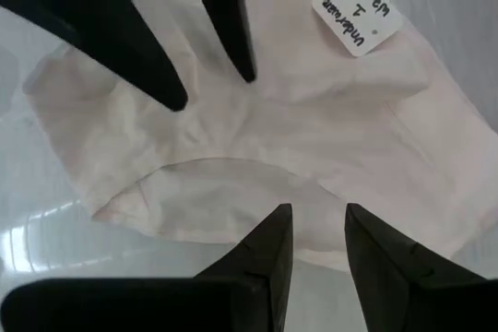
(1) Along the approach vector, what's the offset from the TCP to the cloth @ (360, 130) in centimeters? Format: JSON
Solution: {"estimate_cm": 9.2}
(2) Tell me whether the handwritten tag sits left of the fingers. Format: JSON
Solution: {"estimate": false}
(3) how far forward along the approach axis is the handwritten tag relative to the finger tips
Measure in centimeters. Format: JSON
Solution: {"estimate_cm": 9.7}
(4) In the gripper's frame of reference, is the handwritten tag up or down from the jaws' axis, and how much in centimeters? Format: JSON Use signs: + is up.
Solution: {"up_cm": 7.4}
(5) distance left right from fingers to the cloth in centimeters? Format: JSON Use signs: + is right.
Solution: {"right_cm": 3.5}
